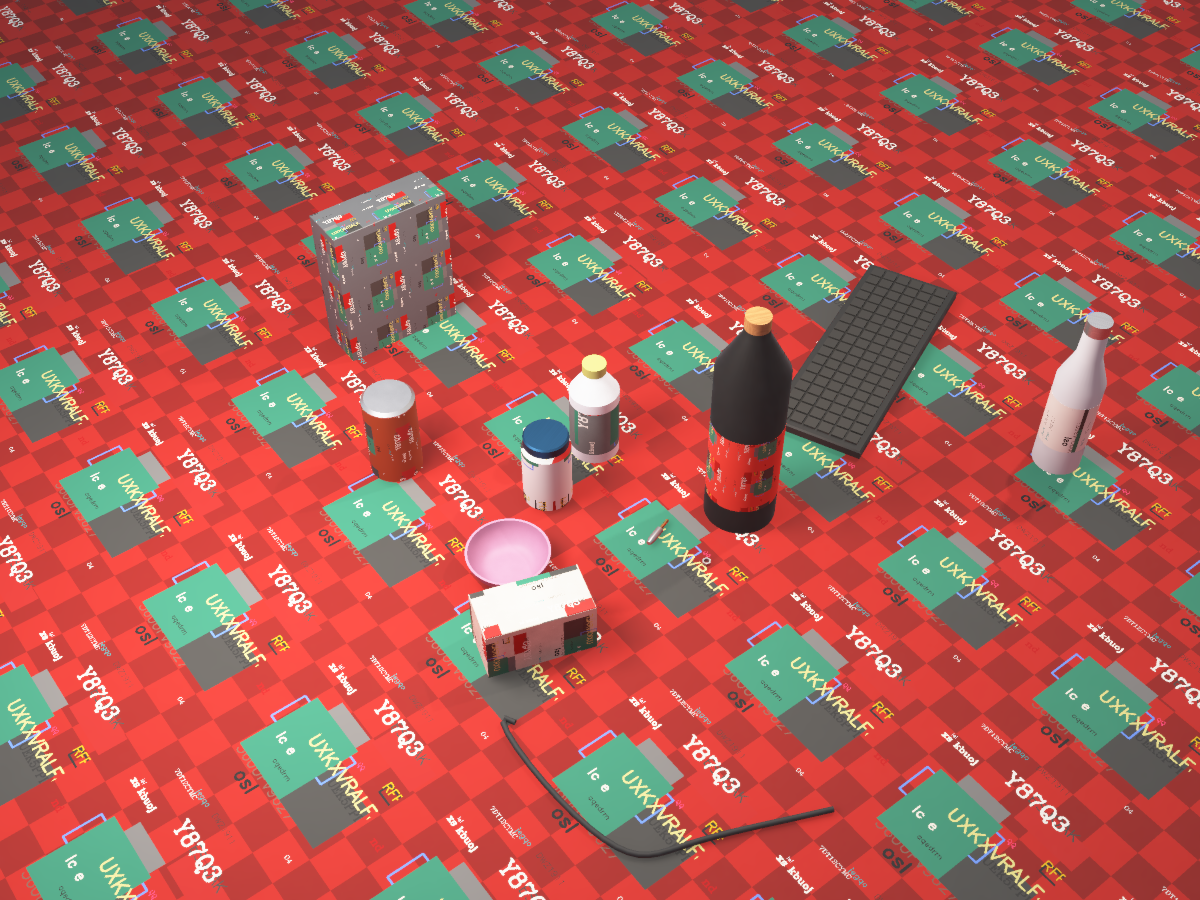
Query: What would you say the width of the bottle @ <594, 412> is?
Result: 0.06 m
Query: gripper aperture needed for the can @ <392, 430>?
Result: 0.06 m
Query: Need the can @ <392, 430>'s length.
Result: 0.13 m
